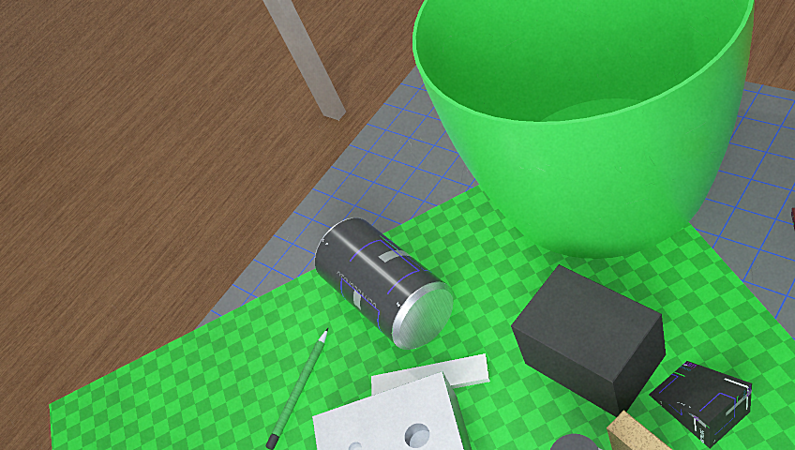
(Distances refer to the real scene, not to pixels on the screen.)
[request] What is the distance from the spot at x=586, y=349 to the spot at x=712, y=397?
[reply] about 3.5 inches
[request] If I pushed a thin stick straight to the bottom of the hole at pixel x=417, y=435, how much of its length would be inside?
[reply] about 0.5 inches
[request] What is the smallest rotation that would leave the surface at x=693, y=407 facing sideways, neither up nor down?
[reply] about 52 degrees
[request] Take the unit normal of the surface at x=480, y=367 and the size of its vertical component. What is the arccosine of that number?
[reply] about 0 degrees
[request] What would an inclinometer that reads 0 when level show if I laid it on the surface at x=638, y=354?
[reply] about 89 degrees
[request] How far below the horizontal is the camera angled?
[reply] about 48 degrees
